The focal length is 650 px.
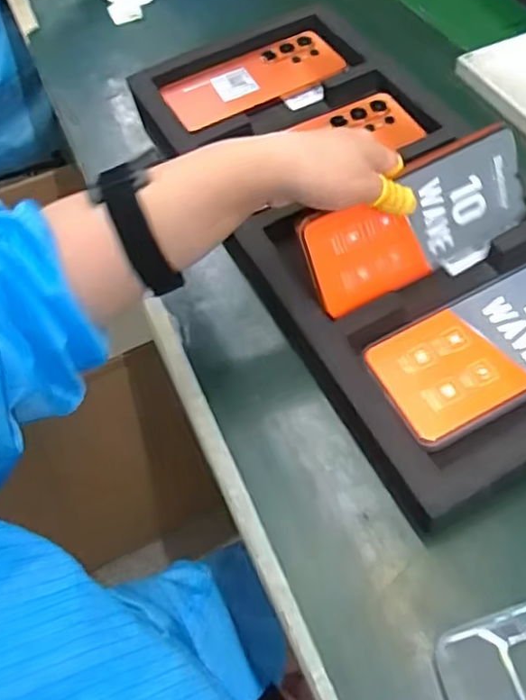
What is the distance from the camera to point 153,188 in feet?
1.165

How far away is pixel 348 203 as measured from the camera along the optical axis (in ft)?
1.248

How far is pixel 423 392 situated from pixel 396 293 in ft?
0.252

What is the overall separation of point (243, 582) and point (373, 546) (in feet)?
0.843

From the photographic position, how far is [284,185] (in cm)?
35.9

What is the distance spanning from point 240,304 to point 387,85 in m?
0.255

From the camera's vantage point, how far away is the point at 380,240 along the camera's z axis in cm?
41.7

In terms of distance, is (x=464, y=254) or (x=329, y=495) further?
(x=464, y=254)

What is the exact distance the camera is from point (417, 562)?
0.372m

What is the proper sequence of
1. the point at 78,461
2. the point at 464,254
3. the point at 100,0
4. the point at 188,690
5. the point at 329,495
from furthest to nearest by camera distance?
the point at 78,461
the point at 100,0
the point at 464,254
the point at 329,495
the point at 188,690

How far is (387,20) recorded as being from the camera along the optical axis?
59.4cm

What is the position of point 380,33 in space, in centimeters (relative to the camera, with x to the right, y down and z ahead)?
(11.3, -30.7, 58.2)

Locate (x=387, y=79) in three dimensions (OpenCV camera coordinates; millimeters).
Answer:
(114, -248, 555)

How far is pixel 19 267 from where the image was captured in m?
0.329

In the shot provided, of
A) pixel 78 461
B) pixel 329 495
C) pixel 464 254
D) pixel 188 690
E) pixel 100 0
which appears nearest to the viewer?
pixel 188 690

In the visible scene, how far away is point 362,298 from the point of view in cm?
43.0

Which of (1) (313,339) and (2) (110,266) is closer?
(2) (110,266)

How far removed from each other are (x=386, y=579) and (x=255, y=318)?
0.638 ft

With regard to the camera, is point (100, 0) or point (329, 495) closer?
point (329, 495)

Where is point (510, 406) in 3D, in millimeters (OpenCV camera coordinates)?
(150, 32, 392)

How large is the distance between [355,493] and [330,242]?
6.01 inches

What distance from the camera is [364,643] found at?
1.179 ft

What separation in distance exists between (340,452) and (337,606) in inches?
3.36
